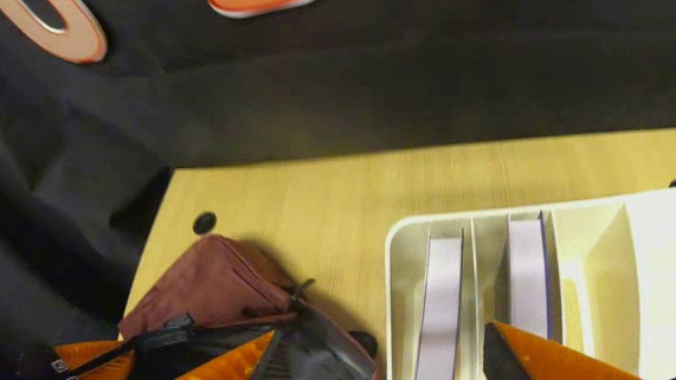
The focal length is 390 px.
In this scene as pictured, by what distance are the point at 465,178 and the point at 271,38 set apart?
1.277ft

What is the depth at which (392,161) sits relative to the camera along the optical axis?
65.1 centimetres

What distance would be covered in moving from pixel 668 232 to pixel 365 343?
39.7 centimetres

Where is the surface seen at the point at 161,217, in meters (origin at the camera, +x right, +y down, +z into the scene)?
(-0.371, 0.068, 0.736)

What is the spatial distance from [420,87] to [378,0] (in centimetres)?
15.0

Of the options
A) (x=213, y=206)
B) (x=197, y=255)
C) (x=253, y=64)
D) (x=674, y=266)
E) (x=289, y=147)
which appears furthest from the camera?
(x=213, y=206)

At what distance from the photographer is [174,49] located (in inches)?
14.92

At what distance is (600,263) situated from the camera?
366mm

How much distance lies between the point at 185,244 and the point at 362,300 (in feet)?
1.193

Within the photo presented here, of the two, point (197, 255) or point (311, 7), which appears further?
point (197, 255)

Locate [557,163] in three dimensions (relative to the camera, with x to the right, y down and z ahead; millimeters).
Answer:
(356, -45, 544)

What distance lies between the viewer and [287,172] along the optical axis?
70.8 centimetres

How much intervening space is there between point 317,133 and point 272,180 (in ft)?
0.626

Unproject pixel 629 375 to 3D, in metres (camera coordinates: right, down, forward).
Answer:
(0.088, 0.068, 0.077)

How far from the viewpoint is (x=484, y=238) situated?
37.3 cm

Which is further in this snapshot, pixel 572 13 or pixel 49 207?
pixel 49 207

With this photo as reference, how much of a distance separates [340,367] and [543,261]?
0.948ft

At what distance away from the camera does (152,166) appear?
0.651m

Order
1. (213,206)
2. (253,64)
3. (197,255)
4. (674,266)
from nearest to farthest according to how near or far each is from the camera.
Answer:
(674,266) → (253,64) → (197,255) → (213,206)

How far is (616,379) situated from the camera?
78 millimetres

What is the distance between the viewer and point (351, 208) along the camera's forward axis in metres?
0.616

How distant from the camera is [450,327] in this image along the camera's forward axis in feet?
0.822
